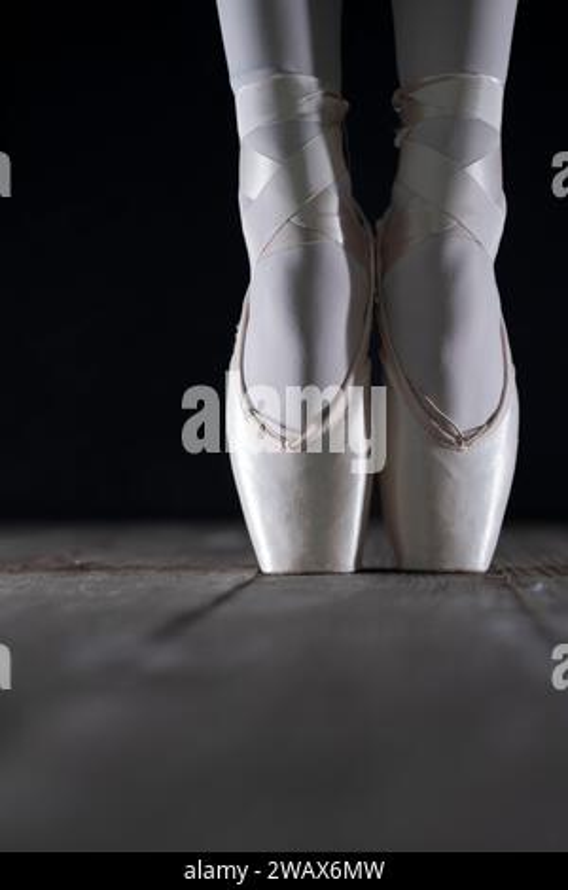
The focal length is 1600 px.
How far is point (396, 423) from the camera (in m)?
0.81
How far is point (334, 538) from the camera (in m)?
0.80
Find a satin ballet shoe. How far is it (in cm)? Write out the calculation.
Position in the image: (260, 447)
Endpoints: (298, 76), (305, 572)
Span in pixels = √((305 − 298)² + (572 − 76)²) = 496 px
Physical span ≈ 25.1 cm
Distance from the camera = focal length × physical span ÷ span in pixels = 1600 × 25.1 ÷ 496 = 81.0 cm
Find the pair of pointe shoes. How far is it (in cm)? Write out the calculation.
Position in the image: (417, 432)
Endpoints: (353, 569), (398, 91)
Span in pixels = √((398 − 353)² + (569 − 91)²) = 480 px
Physical span ≈ 24.4 cm
Distance from the camera = focal length × physical span ÷ span in pixels = 1600 × 24.4 ÷ 480 = 81.3 cm
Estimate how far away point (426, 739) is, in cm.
57.0
